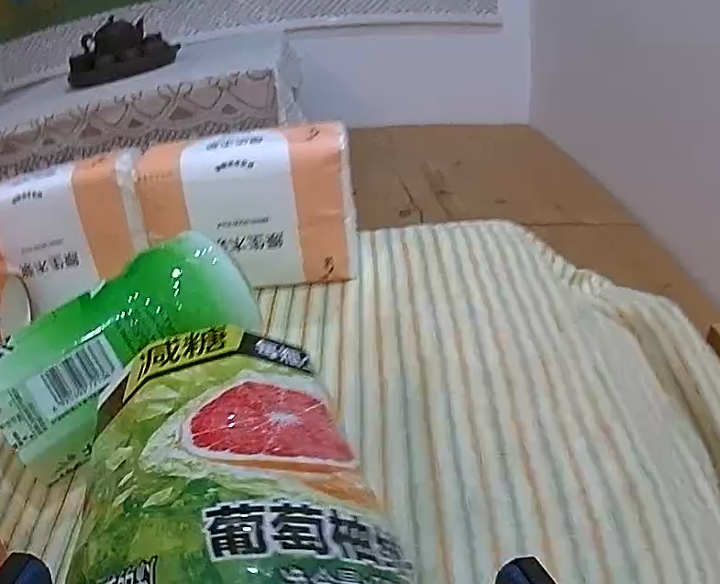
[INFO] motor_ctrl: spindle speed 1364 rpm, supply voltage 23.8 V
Which is closer to where the photo was taken from, point <63, 500> or the green grapefruit-label cup near <250, 545>? Use a full sentence.

Comparing how far point <63, 500> and the green grapefruit-label cup near <250, 545> are from the camera, the nearer is the green grapefruit-label cup near <250, 545>.

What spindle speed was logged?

The logged spindle speed was 1364 rpm.

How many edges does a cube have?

A cube has 12 edges.

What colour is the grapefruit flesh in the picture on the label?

Pinkish red.

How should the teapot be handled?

Gently, keeping it upright.

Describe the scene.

Two drink containers with printed wrappers lie in front of two wrapped packs on a striped cloth, which covers part of a wooden surface. Behind them, a dark teapot sits on a tray on top of a cloth-covered surface. The tips of a gripper show at the bottom edge.

